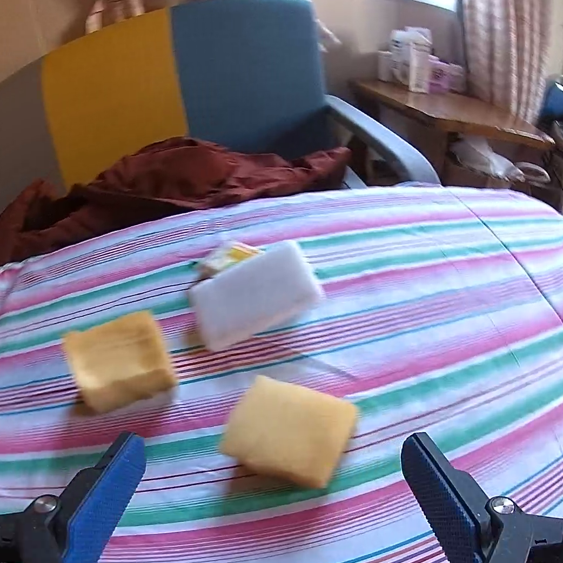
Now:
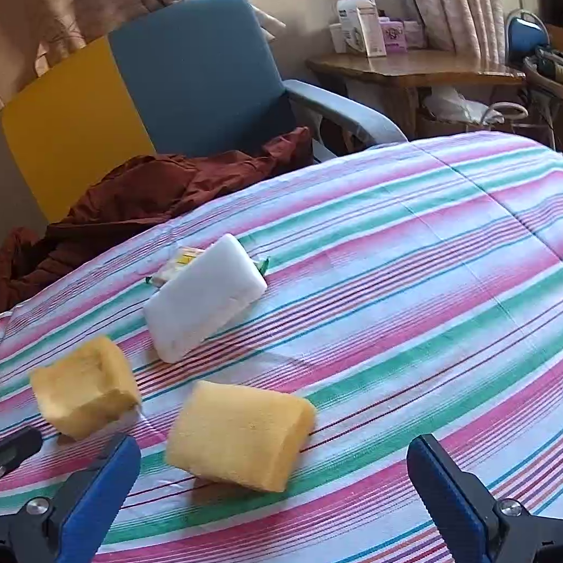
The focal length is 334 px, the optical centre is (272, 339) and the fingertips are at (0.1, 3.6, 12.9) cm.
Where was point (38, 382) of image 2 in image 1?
[69, 346]
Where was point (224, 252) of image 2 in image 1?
[287, 256]
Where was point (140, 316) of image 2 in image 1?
[180, 298]
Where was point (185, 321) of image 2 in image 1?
[238, 314]
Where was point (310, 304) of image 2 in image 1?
[353, 321]
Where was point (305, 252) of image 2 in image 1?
[350, 271]
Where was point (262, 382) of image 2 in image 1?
[307, 385]
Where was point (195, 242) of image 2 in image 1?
[242, 238]
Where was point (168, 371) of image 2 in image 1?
[209, 359]
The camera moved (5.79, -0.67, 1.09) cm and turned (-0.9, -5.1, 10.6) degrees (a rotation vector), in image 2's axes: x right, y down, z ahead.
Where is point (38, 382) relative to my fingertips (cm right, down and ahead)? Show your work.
In image 1: (69, 346)
Lens distortion: too large to triangulate
Depth ~ 21.0 cm
Right of the camera ~ -18.1 cm
Down from the camera ~ 3.3 cm
From the fingertips = (right, down, depth) - fingertips = (-18.1, 3.3, 21.0) - (0.1, 3.6, 12.9) = (-18.2, -0.3, 8.1) cm
Between the fingers? no
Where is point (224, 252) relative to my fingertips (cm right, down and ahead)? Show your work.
In image 1: (287, 256)
Lens distortion: small
Without the rotation = (287, 256) rotated by (0.9, 5.1, -10.6) degrees = (301, 246)
Disparity in x = 301 - 224 = 77 px
Pixels from centre = 301 - 272 = 29 px
Depth = (focal length * move right - pixels from centre * move ahead) / disparity = (334 * 5.79 - 29 * 1.09) / 77 = (1933.86 - 31.61) / 77 = 1902.25 / 77 = 24.7 cm
Right of the camera ~ -3.7 cm
Down from the camera ~ -6.7 cm
From the fingertips = (right, down, depth) - fingertips = (-3.7, -6.7, 24.7) - (0.1, 3.6, 12.9) = (-3.8, -10.3, 11.8) cm
Between the fingers? no
